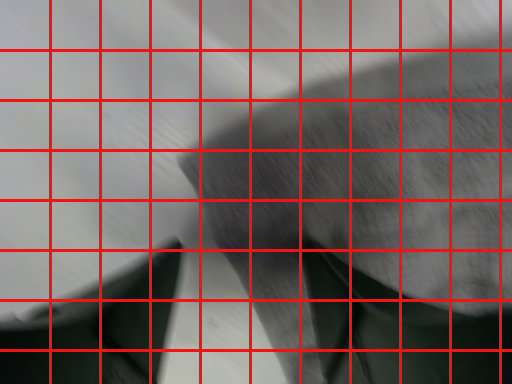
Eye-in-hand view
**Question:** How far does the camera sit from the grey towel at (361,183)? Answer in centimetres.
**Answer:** 14.2

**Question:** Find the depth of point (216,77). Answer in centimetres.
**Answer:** 13.0

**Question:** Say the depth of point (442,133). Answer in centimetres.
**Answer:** 13.4

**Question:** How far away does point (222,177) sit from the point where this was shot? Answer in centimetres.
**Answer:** 14.4

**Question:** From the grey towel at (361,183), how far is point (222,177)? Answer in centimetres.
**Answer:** 6.3

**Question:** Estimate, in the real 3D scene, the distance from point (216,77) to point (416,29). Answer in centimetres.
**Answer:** 8.2

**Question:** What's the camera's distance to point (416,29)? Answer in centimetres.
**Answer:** 12.2

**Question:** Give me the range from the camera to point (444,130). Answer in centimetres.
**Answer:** 13.4

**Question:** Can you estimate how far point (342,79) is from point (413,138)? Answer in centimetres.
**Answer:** 4.1

